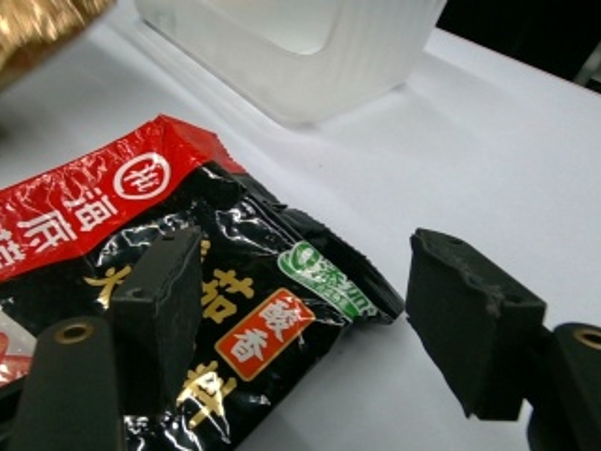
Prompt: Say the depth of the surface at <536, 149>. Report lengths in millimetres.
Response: 302 mm.

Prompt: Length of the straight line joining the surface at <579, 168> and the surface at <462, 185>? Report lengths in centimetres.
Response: 9.6 cm.

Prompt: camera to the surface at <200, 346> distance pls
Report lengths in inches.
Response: 5.3 in.

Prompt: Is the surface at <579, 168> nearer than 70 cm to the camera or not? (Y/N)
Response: Y.

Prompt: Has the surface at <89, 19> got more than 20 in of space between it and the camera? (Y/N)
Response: N.

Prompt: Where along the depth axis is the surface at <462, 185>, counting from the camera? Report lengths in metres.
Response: 0.263 m.

